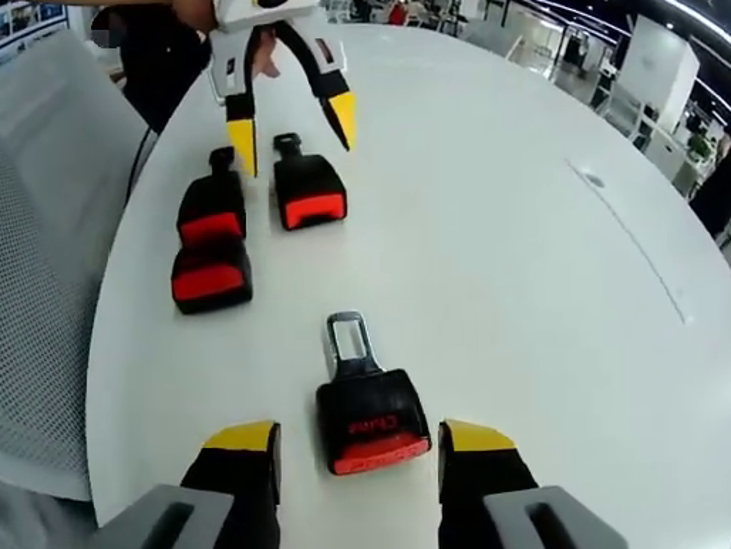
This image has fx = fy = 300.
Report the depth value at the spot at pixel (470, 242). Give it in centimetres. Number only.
24.1
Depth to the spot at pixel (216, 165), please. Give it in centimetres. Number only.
27.0
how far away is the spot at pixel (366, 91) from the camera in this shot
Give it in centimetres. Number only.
44.1
